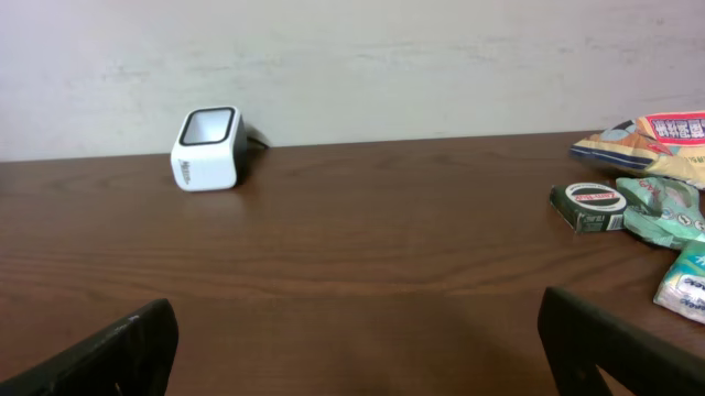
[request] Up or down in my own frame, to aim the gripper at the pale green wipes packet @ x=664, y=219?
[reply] Down.
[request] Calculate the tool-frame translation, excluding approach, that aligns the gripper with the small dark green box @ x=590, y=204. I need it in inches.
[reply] Right 10.0 in and down 3.6 in.
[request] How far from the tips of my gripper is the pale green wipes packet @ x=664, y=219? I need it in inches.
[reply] About 15.2 in.
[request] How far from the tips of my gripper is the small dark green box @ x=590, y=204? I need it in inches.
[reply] About 15.0 in.
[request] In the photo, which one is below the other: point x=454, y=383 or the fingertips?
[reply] Point x=454, y=383.
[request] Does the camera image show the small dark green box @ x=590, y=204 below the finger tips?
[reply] No.
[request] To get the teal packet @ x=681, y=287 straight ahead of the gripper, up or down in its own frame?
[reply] Down.
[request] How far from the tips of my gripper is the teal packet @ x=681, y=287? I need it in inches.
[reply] About 12.6 in.
